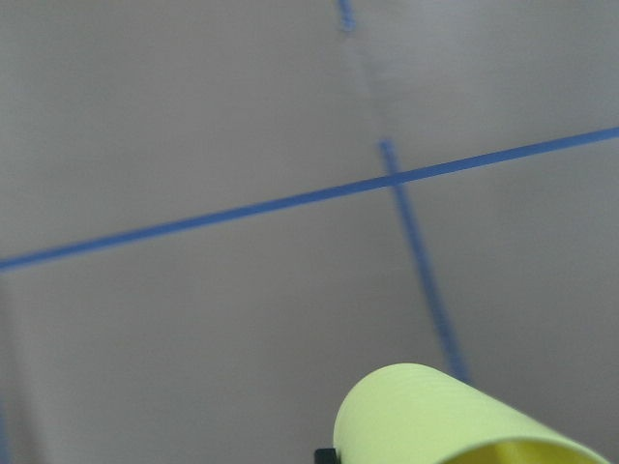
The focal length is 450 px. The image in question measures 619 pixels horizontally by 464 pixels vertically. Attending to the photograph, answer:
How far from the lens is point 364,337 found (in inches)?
15.71

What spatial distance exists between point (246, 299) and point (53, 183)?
24.0 centimetres

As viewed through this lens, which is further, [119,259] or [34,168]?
[34,168]

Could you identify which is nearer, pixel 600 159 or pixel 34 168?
pixel 600 159

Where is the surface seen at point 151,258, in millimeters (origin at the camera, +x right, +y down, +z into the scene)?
(-154, 23, 439)

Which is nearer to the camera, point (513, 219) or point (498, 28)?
point (513, 219)

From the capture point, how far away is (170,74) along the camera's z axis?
467 mm

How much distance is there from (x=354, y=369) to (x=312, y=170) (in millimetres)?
187

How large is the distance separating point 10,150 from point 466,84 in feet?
1.556

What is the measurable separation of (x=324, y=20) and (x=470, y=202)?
23.2 centimetres

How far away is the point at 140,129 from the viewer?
1.517 feet

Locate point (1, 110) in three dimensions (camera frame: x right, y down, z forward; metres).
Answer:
(-0.337, -0.136, 0.489)

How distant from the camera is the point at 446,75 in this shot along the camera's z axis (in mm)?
426

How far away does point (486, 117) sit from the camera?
41.4 cm

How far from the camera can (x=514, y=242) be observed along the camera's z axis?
394 mm

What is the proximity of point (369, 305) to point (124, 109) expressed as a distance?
321 millimetres

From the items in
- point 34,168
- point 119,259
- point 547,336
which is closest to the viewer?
point 547,336

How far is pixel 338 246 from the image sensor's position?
0.415 metres

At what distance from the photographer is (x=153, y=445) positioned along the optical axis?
0.410 m

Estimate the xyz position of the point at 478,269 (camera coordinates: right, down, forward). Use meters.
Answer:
(0.147, 0.030, 0.395)

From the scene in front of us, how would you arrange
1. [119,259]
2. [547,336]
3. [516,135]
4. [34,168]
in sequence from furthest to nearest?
[34,168], [119,259], [516,135], [547,336]

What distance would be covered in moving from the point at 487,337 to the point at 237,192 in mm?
262

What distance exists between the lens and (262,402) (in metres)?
0.403
